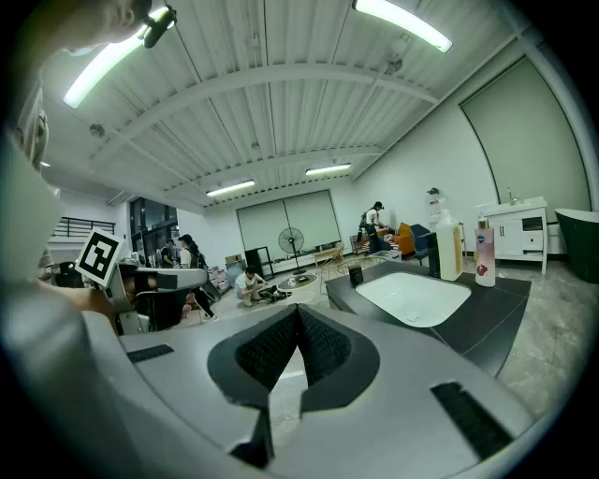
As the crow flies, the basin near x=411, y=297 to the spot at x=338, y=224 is 471 cm.
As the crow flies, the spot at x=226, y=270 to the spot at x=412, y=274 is 495 cm.
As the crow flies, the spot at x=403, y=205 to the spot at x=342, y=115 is 256 cm.
